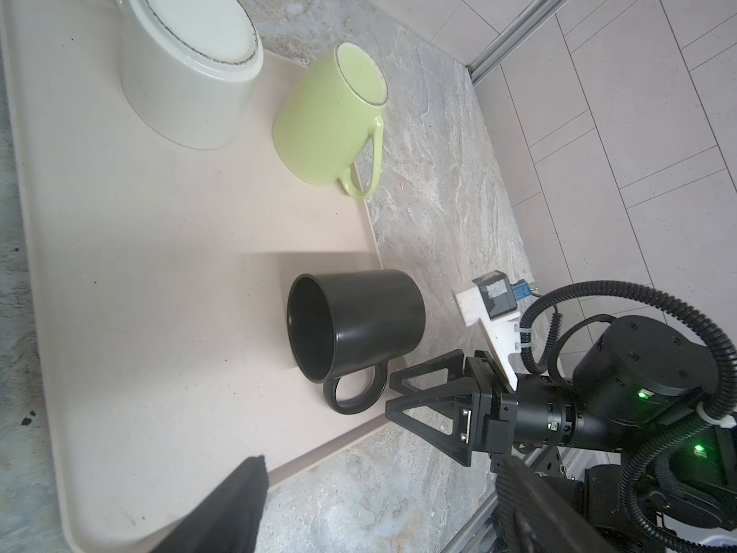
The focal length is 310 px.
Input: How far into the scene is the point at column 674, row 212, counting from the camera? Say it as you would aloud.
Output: Fifty-two centimetres.
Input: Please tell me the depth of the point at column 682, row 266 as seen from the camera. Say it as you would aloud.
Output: Fifty-two centimetres.
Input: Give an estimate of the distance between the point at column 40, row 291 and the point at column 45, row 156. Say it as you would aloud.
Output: Nine centimetres.
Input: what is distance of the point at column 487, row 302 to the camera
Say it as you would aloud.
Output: Twenty-six centimetres.
